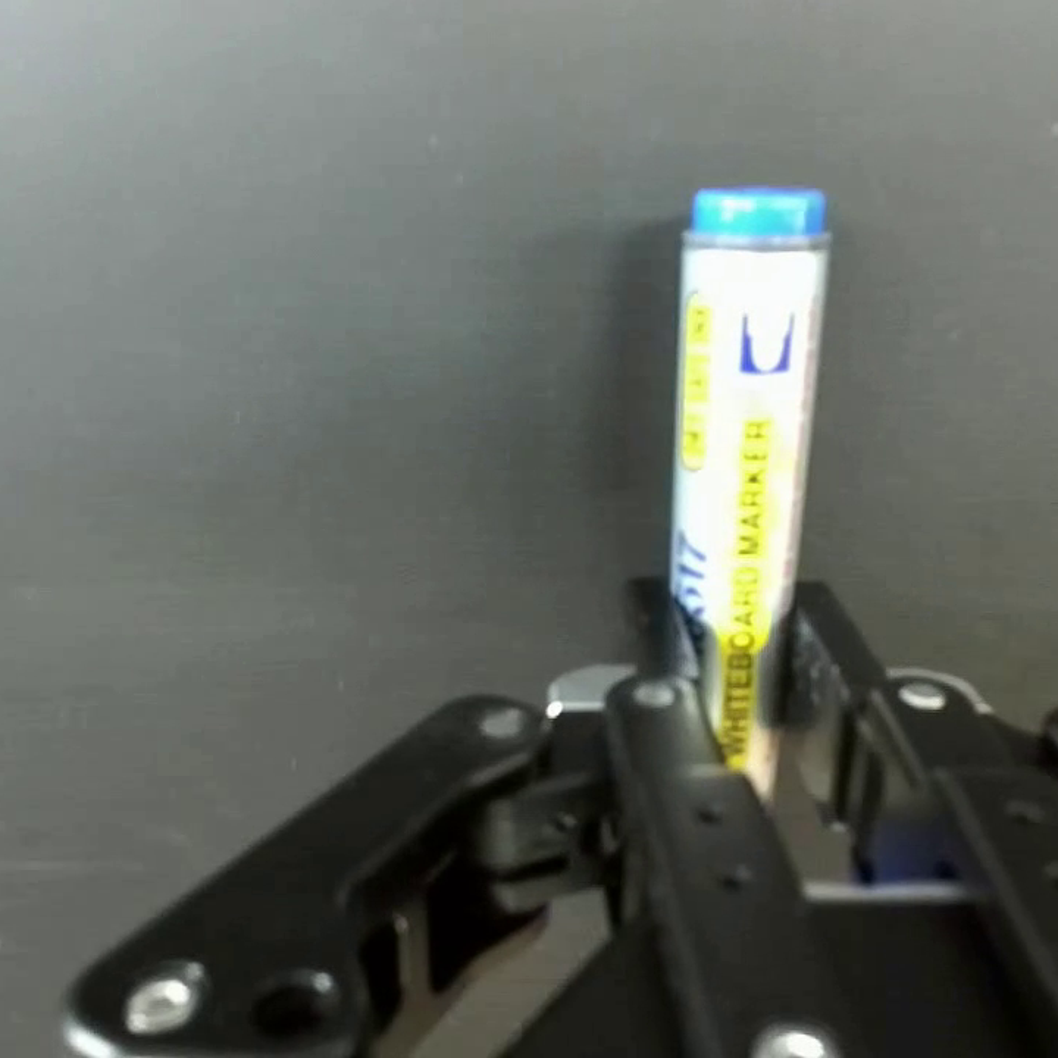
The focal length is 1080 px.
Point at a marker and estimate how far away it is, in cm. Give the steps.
Location: (750, 479)
Endpoints: (673, 483), (804, 490)
Apparent size = sqrt((804 - 673)^2 + (490 - 483)^2) = 131 px
True size: about 1.8 cm
Depth = focal length * true size / apparent size = 1080 * 1.8 / 131 = 14.8 cm
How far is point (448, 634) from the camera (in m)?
0.190
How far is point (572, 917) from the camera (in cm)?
21.8
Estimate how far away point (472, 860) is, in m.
0.120
